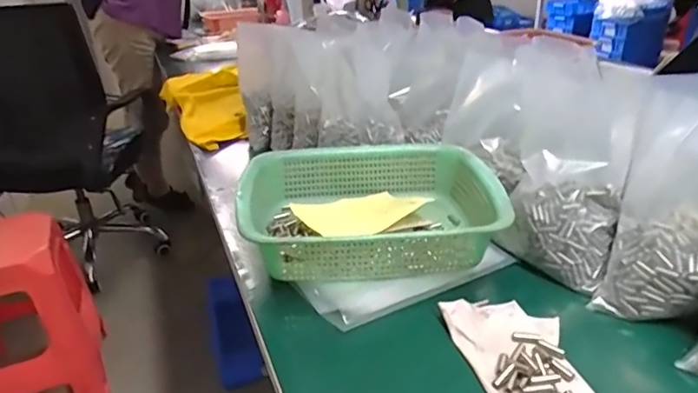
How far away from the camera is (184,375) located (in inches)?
58.21

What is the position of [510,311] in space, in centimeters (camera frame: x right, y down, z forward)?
(16.5, 11.7, 53.1)

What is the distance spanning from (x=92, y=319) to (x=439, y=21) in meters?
1.189

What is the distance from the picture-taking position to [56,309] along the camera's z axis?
1.265 m

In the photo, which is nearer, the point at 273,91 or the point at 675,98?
the point at 675,98

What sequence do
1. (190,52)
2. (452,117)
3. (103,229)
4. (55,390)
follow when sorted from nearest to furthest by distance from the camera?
1. (452,117)
2. (55,390)
3. (190,52)
4. (103,229)

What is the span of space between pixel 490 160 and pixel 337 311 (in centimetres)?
30.0

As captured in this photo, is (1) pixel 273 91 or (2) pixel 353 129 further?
(1) pixel 273 91

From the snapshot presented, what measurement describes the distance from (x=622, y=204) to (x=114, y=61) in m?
1.810

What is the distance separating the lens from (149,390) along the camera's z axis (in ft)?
4.778

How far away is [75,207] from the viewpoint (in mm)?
2020

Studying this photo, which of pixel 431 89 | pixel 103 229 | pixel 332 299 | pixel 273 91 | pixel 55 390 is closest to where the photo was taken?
pixel 332 299

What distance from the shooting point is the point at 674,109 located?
0.559 m

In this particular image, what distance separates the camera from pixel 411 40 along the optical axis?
0.923 meters

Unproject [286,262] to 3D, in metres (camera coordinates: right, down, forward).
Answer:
(-0.065, 0.068, 0.542)

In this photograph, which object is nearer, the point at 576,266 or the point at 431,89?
the point at 576,266

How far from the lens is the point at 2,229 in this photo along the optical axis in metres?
1.268

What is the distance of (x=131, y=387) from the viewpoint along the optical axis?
148.1cm

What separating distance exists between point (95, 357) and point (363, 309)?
1142 millimetres

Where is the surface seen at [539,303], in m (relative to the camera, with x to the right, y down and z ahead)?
(0.217, 0.122, 0.593)

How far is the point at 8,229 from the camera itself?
1268 mm

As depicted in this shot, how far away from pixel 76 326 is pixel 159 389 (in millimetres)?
302

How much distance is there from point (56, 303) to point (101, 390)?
0.295m
